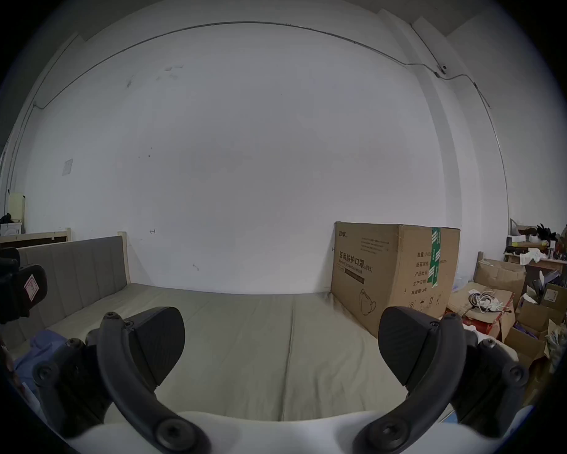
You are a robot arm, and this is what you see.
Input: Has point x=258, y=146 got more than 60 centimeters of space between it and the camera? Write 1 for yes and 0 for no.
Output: 1
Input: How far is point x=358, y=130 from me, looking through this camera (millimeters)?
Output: Looks like 1154 millimeters.
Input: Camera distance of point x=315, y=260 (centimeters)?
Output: Close to 115 centimeters.
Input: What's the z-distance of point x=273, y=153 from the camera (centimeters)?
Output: It's roughly 109 centimeters from the lens.
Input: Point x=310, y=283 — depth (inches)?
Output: Maybe 45 inches.
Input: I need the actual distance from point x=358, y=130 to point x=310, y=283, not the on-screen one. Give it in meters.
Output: 1.20 meters or so.
